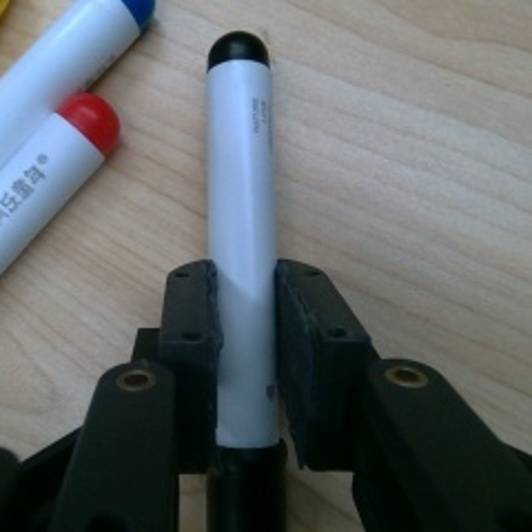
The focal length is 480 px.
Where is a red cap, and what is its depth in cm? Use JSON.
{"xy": [91, 116], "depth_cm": 10.7}
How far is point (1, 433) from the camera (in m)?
0.11
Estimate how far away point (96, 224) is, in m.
0.12
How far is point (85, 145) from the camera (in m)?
0.11
